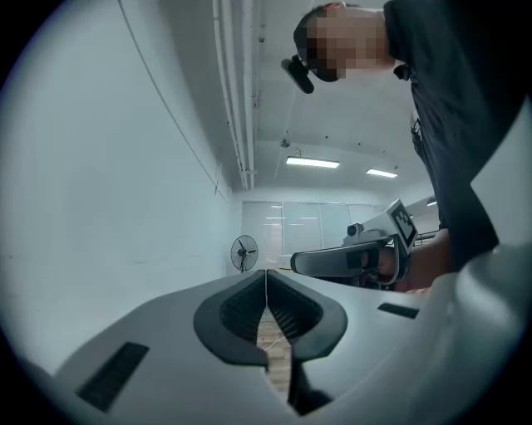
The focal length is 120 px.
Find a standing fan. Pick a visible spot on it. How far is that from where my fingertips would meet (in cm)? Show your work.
Where the fingertips would meet: pixel (274, 268), depth ≈ 11.0 cm
Standing fan: pixel (244, 252), depth ≈ 262.3 cm
Forward = object depth - fingertip depth = 262.3 - 11.0 = 251.3 cm
Right of the fingertips ≈ -46.7 cm
Down from the fingertips ≈ 84.8 cm
Straight-line distance = sqrt(forward^2 + right^2 + down^2) = sqrt(251.3^2 + (-46.7)^2 + 84.8^2) = 269.3 cm
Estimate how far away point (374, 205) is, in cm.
368.0
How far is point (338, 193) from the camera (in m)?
3.642
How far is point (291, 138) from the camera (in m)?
2.778
